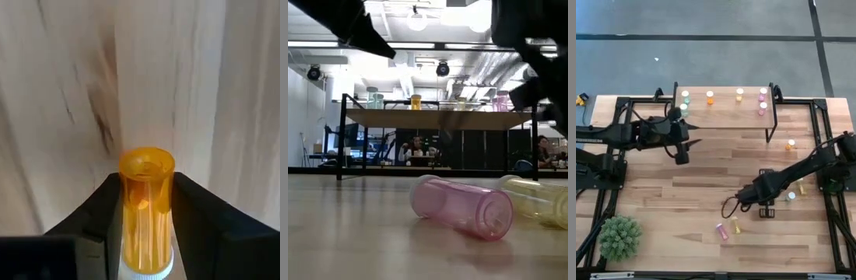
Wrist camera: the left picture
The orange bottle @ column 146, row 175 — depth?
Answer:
0.095 meters
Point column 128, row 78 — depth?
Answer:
0.106 meters
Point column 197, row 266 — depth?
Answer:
0.074 meters
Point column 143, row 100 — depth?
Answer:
0.112 meters
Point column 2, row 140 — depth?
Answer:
0.108 meters
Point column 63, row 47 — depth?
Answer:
0.097 meters
